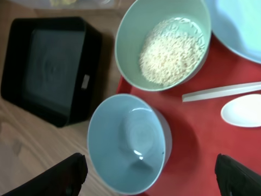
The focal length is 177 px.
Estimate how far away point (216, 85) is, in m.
0.207
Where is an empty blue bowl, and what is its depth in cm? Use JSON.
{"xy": [126, 143], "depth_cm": 26.3}
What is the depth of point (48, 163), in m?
0.369
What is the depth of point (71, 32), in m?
0.351
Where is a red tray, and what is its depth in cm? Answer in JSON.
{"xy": [207, 147], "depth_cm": 20.9}
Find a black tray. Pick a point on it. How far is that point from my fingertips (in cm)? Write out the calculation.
Where the fingertips would meet: pixel (150, 162), depth ≈ 9.5 cm
Black tray: pixel (50, 64), depth ≈ 38.2 cm
Ahead = object depth - fingertip depth = 38.2 - 9.5 = 28.7 cm
Right of the fingertips ≈ -21.9 cm
Down from the fingertips ≈ -10.6 cm
Distance = √(ahead² + right² + down²) = √(28.7² + (-21.9)² + (-10.6)²) = 37.6 cm
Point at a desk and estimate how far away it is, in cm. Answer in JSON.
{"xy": [6, 147], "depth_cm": 46.7}
